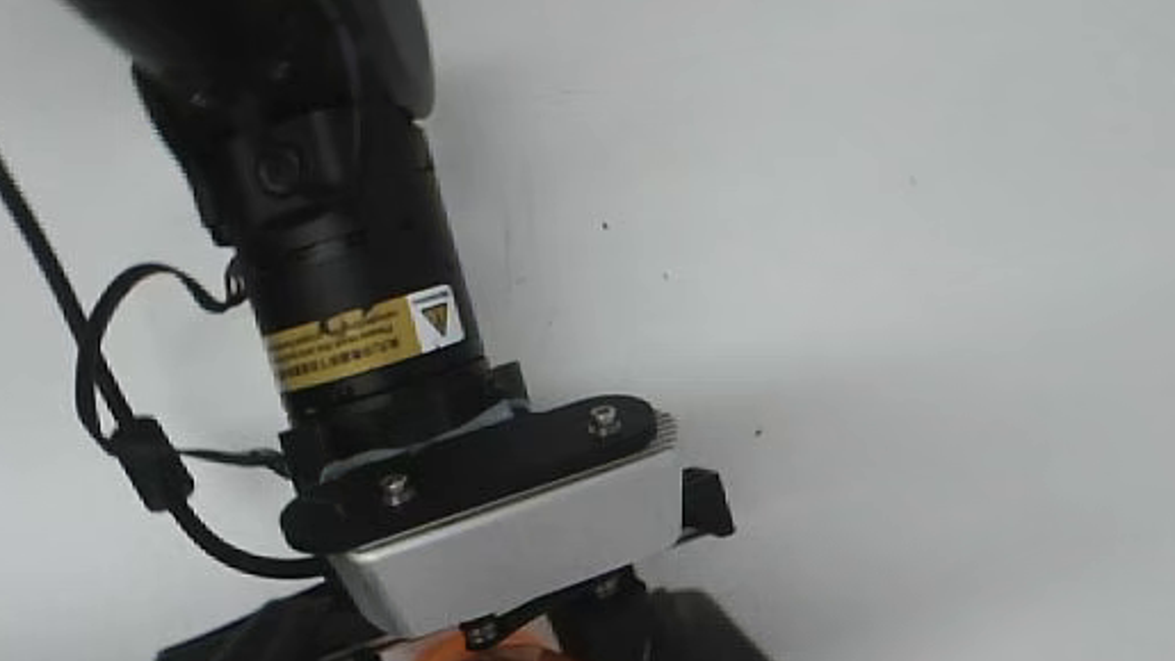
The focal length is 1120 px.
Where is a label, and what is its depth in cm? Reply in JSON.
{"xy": [352, 343], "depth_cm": 26.1}
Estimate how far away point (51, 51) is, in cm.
41.1
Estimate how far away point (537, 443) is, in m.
0.212
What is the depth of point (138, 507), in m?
0.393
